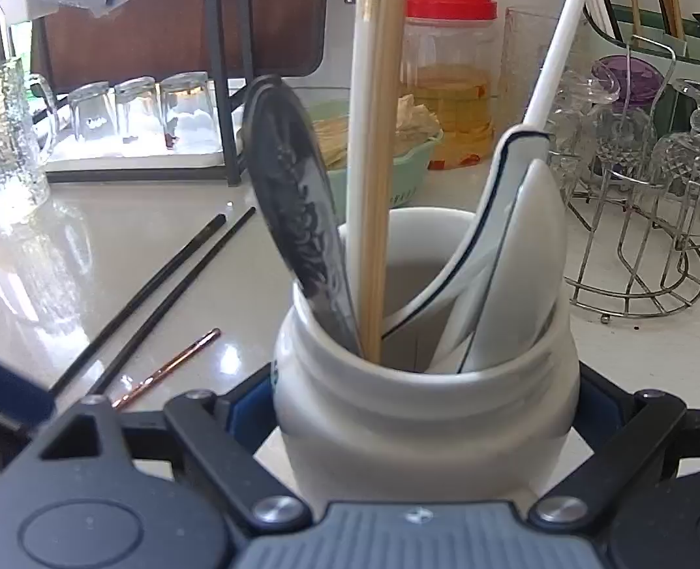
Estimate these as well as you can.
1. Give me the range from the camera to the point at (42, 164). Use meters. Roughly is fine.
It's 0.45 meters away.
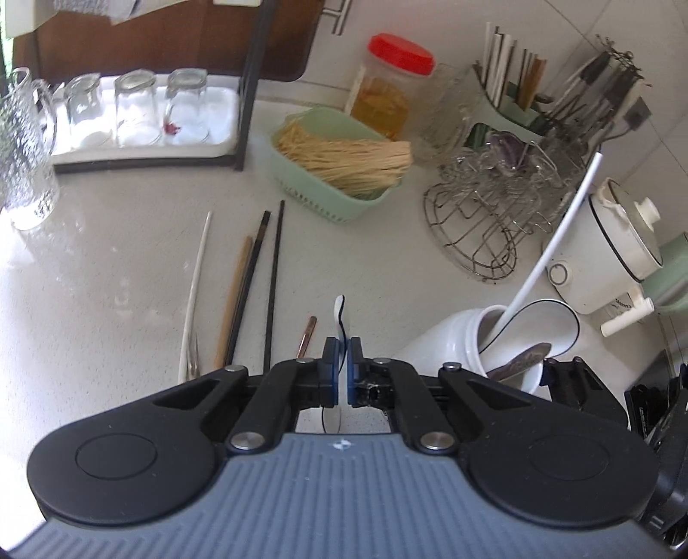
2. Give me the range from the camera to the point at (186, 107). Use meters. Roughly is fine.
It's 0.32 meters away.
